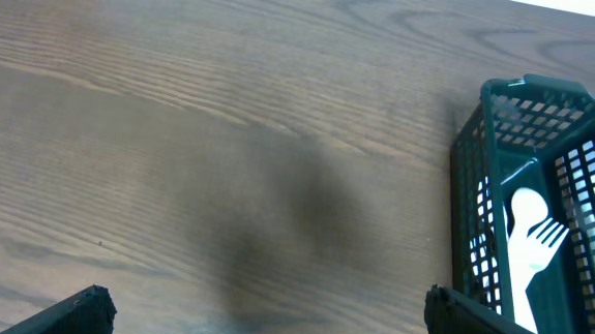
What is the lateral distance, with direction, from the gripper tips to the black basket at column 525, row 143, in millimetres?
281 mm right

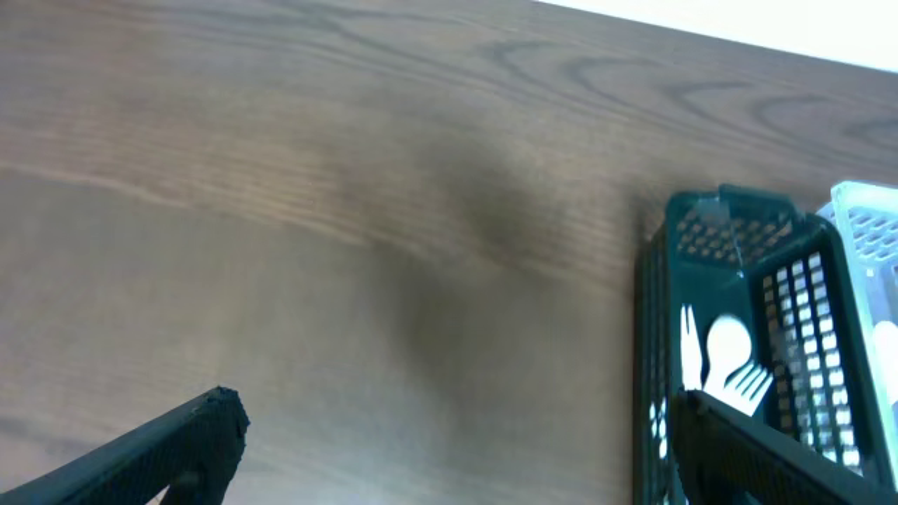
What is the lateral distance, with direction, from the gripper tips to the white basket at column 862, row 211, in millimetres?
331 mm right

